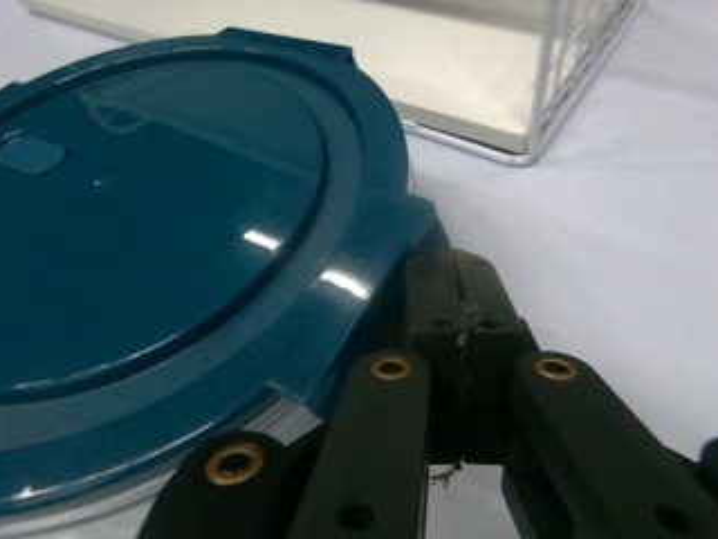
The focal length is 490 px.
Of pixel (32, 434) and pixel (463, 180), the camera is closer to pixel (32, 434).
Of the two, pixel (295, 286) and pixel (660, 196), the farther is pixel (660, 196).
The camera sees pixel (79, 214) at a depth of eleven centimetres.
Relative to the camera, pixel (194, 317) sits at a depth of nine centimetres.
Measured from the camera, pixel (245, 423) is eight centimetres away.
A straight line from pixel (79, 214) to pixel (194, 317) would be four centimetres long.
